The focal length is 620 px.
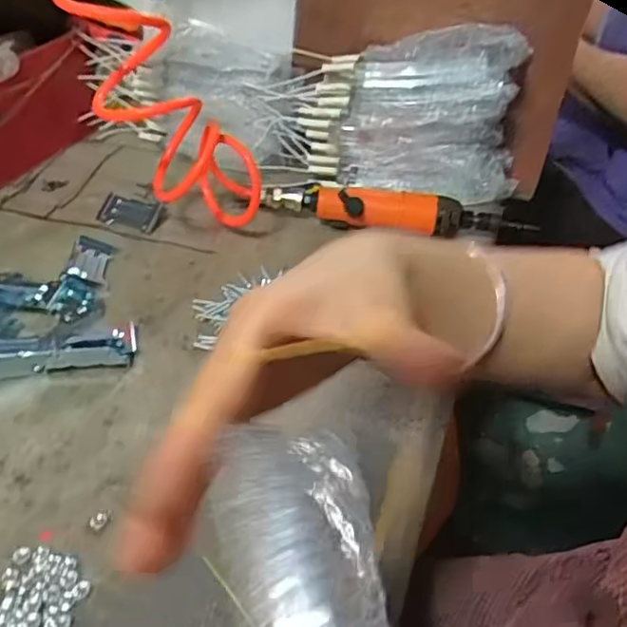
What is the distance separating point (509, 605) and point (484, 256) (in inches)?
13.35

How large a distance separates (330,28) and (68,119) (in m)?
0.313

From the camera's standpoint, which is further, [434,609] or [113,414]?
[434,609]

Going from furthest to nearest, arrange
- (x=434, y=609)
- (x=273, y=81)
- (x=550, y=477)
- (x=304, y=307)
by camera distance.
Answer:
(x=550, y=477) > (x=273, y=81) > (x=434, y=609) > (x=304, y=307)

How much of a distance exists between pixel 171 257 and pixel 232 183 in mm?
99

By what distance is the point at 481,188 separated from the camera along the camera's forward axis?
0.641m

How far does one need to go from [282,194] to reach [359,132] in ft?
0.337

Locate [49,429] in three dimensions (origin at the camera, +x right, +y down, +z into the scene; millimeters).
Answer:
(-174, 77, 413)

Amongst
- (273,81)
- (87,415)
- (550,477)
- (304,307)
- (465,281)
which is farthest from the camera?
(550,477)

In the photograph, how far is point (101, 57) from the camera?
69.9 centimetres

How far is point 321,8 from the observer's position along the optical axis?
653 millimetres

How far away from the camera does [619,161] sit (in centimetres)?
101.3

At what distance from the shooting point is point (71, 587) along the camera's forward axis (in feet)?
1.089

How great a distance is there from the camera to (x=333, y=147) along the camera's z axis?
658 mm

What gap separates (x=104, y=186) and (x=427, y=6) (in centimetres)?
39.4

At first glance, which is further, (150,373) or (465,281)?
(150,373)

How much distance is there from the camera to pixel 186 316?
509mm

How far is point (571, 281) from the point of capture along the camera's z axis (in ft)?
1.229

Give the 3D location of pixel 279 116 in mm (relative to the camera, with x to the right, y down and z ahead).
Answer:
(-36, -210, 664)

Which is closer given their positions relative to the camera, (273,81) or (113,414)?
(113,414)

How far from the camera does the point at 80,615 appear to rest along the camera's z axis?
0.321 meters

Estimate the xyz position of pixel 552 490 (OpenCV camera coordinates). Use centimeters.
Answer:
(52.6, 39.0, 137.4)

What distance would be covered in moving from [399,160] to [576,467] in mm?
1023
